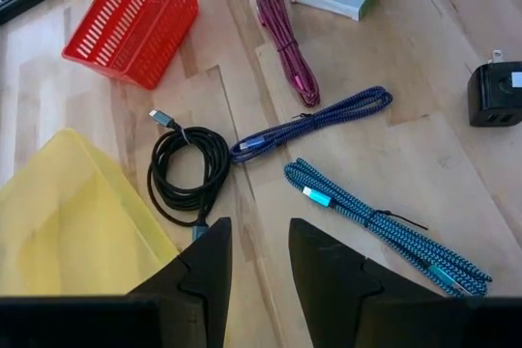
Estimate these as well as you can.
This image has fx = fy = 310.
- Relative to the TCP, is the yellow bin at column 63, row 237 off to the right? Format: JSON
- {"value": false}
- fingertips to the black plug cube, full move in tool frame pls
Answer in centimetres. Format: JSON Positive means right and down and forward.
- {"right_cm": 18.3, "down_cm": -4.3, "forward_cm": 13.9}
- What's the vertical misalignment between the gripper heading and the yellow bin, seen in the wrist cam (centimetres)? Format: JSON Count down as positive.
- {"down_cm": 13.0}
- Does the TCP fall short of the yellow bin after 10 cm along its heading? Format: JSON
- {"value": true}
